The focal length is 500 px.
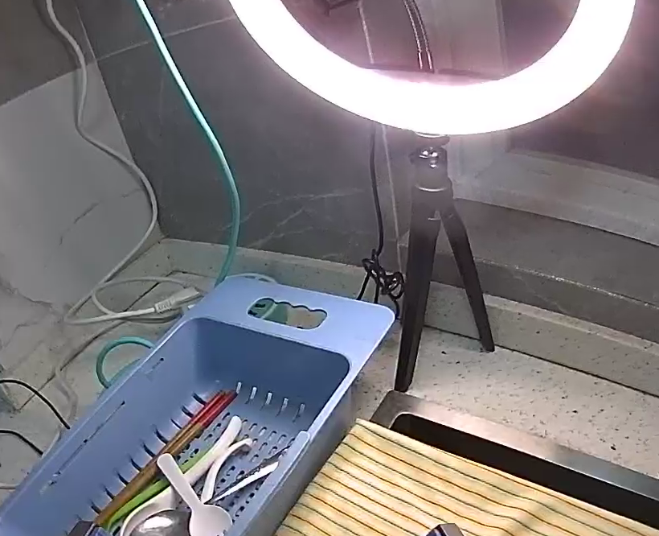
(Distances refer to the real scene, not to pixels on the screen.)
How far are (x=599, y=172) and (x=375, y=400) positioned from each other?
33.0cm

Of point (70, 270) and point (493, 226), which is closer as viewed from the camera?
point (493, 226)

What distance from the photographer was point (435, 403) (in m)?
0.419

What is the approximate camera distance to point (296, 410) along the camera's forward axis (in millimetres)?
419

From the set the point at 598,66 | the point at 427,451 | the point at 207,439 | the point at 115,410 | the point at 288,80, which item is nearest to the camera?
the point at 598,66

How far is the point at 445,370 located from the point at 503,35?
1.105 feet

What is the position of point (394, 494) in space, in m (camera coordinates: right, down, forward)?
(0.048, 0.151, 0.311)

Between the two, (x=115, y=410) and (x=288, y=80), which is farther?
(x=288, y=80)

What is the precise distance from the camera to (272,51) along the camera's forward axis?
0.325 m

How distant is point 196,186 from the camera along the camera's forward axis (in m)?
0.596

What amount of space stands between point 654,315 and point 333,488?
314 mm

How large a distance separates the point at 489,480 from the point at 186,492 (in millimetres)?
226

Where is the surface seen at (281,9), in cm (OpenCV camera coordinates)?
(-2.5, -17.8, 30.4)

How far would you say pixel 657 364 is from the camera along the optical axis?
374mm

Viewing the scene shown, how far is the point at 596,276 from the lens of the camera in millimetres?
413

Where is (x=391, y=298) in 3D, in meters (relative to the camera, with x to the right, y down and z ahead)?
(0.057, 0.027, 0.456)

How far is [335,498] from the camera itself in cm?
31.0

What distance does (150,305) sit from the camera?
24.87 inches

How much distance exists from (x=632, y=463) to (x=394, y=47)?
369mm

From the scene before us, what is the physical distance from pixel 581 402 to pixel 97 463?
1.398 ft

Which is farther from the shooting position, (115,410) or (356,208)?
(356,208)

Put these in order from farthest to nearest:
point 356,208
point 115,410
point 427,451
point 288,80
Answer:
1. point 356,208
2. point 288,80
3. point 115,410
4. point 427,451

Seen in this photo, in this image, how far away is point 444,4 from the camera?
16.97 inches
